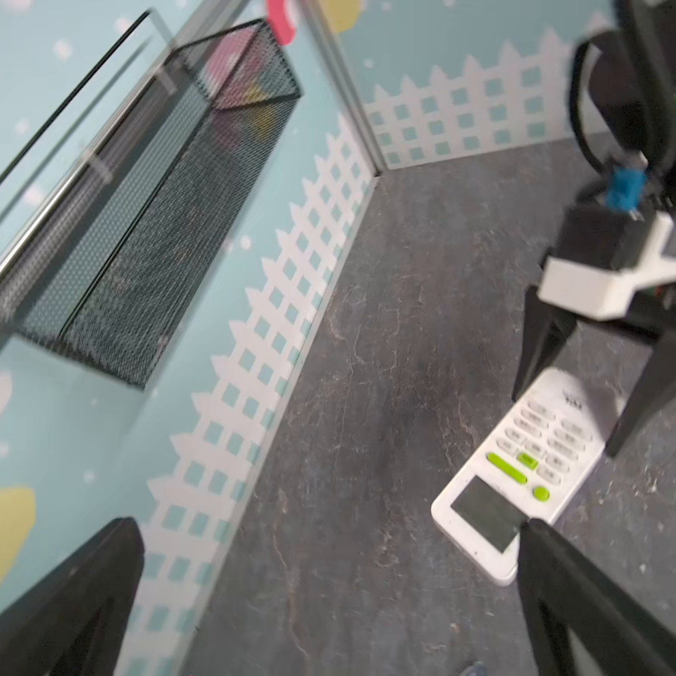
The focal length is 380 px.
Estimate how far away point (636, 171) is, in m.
0.169
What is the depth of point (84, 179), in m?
0.396
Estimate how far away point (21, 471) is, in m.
0.402
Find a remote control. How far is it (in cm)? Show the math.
Location: (526, 470)
Edge pixels: (465, 552), (585, 384)
Size in pixels = √((585 - 465)² + (552 - 384)²) = 206 px
True size ≈ 13.5 cm
Distance from the camera = focal length · true size / size in pixels = 380 · 13.5 / 206 = 24.9 cm
